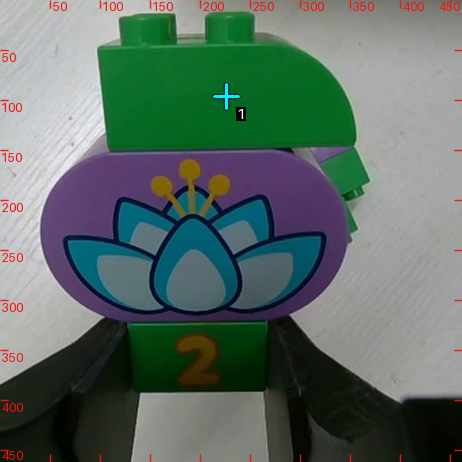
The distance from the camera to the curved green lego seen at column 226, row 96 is 3.9 inches.
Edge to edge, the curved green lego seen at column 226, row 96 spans 1.0 inches.
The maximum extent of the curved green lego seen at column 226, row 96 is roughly 1.7 inches.
